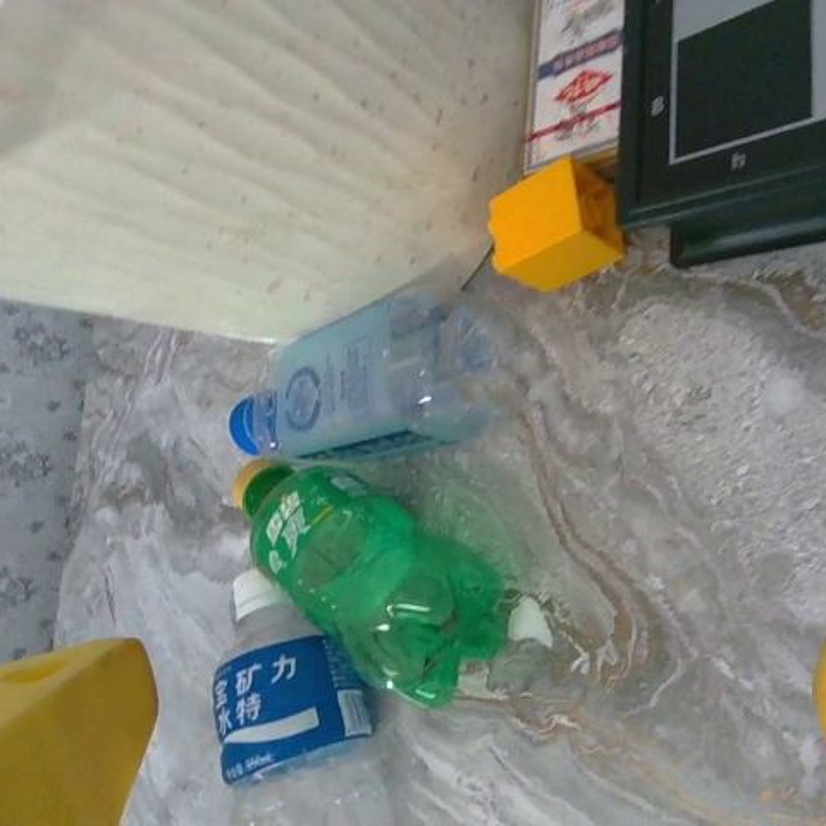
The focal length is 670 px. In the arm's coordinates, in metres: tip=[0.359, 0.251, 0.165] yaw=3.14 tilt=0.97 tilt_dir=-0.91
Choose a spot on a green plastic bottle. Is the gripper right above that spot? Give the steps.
Green plastic bottle: at (413, 603)
Spot straight below the gripper: (815, 623)
Offset right in the image ≈ -0.115 m
Offset up in the image ≈ 0.009 m
Image right, in the arm's axes = (cos(yaw), sin(yaw)) = (cos(3.14), sin(3.14)) = (-1.000, 0.002)
Image up, in the arm's axes = (-sin(yaw), cos(yaw)) = (-0.002, -1.000)
Move = offset right * image right + offset up * image up = -0.115 * (-1.000, 0.002) + 0.009 * (-0.002, -1.000) = (0.115, -0.009) m
New position = tip + move = (0.359, 0.251) + (0.115, -0.009) = (0.474, 0.242) m
Length of the move = sqrt(0.115^2 + (-0.009)^2) = 0.115 m
Lined up (within 0.02 m)? 0.115 >= 0.02, so no
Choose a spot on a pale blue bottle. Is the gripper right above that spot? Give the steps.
Pale blue bottle: at (410, 374)
Spot straight below the gripper: (815, 623)
Offset right in the image ≈ -0.109 m
Offset up in the image ≈ 0.090 m
Image right, in the arm's axes = (cos(yaw), sin(yaw)) = (cos(3.14), sin(3.14)) = (-1.000, 0.002)
Image up, in the arm's axes = (-sin(yaw), cos(yaw)) = (-0.002, -1.000)
Move = offset right * image right + offset up * image up = -0.109 * (-1.000, 0.002) + 0.090 * (-0.002, -1.000) = (0.109, -0.090) m
New position = tip + move = (0.359, 0.251) + (0.109, -0.090) = (0.468, 0.161) m
Length of the move = sqrt(0.109^2 + (-0.090)^2) = 0.141 m
Lined up (within 0.02 m)? 0.141 >= 0.02, so no
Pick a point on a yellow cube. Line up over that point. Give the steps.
Yellow cube: at (554, 231)
Spot straight below the gripper: (815, 623)
Offset right in the image ≈ -0.057 m
Offset up in the image ≈ 0.136 m
Image right, in the arm's axes = (cos(yaw), sin(yaw)) = (cos(3.14), sin(3.14)) = (-1.000, 0.002)
Image up, in the arm's axes = (-sin(yaw), cos(yaw)) = (-0.002, -1.000)
Move = offset right * image right + offset up * image up = -0.057 * (-1.000, 0.002) + 0.136 * (-0.002, -1.000) = (0.057, -0.136) m
New position = tip + move = (0.359, 0.251) + (0.057, -0.136) = (0.416, 0.115) m
Length of the move = sqrt(0.057^2 + (-0.136)^2) = 0.147 m
Lined up already (within 0.02 m)? 0.147 >= 0.02, so no
